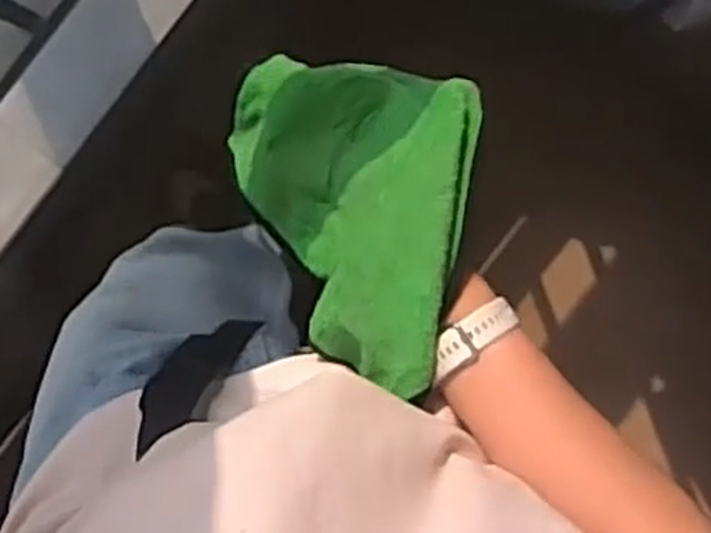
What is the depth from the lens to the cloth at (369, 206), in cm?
61.0
